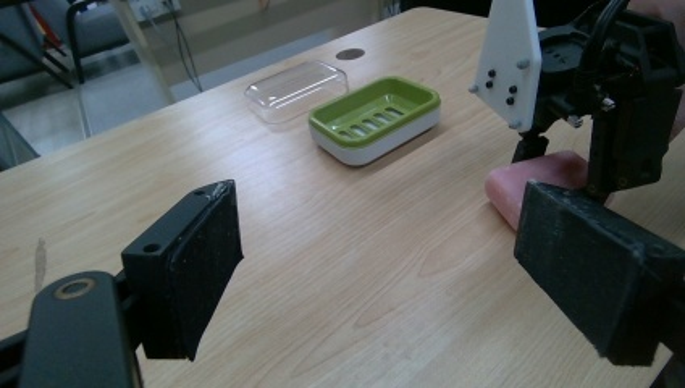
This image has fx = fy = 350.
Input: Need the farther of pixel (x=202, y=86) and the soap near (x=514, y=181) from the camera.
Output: pixel (x=202, y=86)
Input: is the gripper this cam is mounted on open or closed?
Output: It's open, with a wide gap between the two jaws.
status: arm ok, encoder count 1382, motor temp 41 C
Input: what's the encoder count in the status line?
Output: The encoder count is 1382.
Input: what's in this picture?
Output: A wooden table with a green and white soap dish, a clear plastic lid and a second robot gripper at a pink bar, seen between the black jaws of the camera's own gripper.
